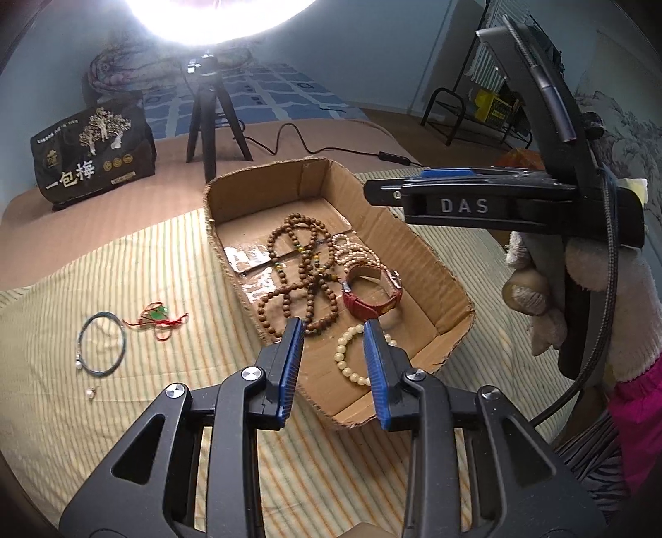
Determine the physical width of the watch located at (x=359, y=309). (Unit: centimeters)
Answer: 5.6 centimeters.
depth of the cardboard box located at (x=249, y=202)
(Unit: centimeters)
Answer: 28.5 centimeters.
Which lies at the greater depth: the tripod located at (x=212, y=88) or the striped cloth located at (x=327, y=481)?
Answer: The tripod.
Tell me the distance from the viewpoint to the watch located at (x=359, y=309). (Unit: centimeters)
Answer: 22.9 centimeters.
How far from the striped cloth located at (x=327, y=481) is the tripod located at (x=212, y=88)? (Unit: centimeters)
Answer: 43.3 centimeters.
